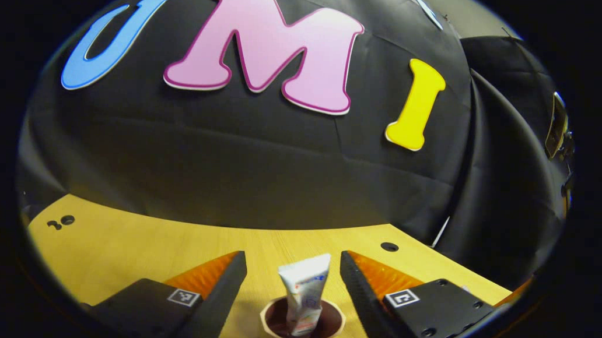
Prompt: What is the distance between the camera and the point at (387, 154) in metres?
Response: roughly 0.445 m

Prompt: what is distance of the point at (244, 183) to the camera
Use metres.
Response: roughly 0.364 m

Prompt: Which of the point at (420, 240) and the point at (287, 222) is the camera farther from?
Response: the point at (420, 240)

